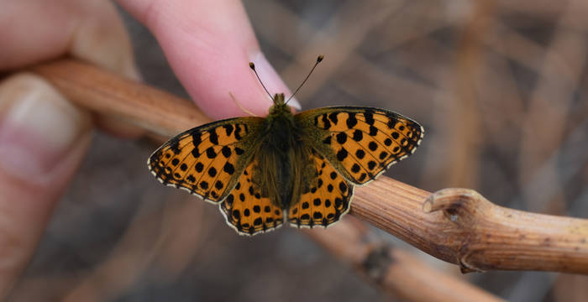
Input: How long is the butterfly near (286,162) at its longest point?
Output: about 3.9 cm
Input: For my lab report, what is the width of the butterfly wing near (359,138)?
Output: about 1.1 cm
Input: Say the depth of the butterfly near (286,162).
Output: about 11.5 cm
